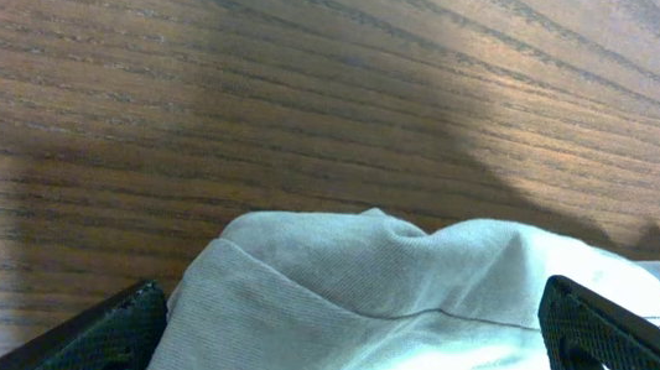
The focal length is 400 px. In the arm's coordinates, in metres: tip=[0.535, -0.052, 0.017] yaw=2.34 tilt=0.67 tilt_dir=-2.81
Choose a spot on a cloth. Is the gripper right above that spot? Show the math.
Cloth: at (321, 293)
Where the gripper would land: (329, 291)
Error right in the image: about -0.002 m
Error up in the image: about -0.001 m
Image right, in the arm's axes = (cos(yaw), sin(yaw)) = (cos(2.34), sin(2.34)) = (-0.696, 0.718)
Image up, in the arm's axes = (-sin(yaw), cos(yaw)) = (-0.718, -0.696)
Move = error right * image right + error up * image up = -0.002 * (-0.696, 0.718) + (-0.001) * (-0.718, -0.696) = (0.002, -0.001) m
Target = tip + move = (0.535, -0.052) + (0.002, -0.001) = (0.537, -0.053) m
Distance to move = sqrt(0.002^2 + (-0.001)^2) = 0.002 m
Lined up (within 0.02 m)? 0.002 < 0.02, so yes
